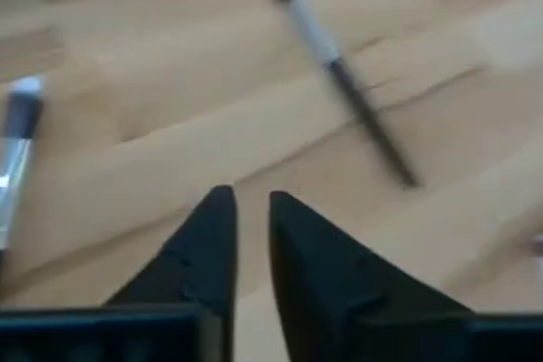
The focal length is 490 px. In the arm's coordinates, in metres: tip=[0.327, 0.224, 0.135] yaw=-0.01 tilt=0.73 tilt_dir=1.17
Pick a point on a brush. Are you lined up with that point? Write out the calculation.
Brush: at (23, 106)
Spot straight below the gripper: (149, 247)
Error right in the image ≈ -0.060 m
Error up in the image ≈ 0.059 m
Image right, in the arm's axes = (cos(yaw), sin(yaw)) = (cos(-0.01), sin(-0.01)) = (1.000, -0.010)
Image up, in the arm's axes = (-sin(yaw), cos(yaw)) = (0.010, 1.000)
Move = error right × image right + error up × image up = -0.060 × (1.000, -0.010) + 0.059 × (0.010, 1.000) = (-0.059, 0.060) m
New position = tip + move = (0.327, 0.224) + (-0.059, 0.060) = (0.268, 0.284) m
Distance to move = √((-0.059)² + 0.060²) = 0.084 m
Lined up (within 0.02 m)? 0.084 ≥ 0.02, so no
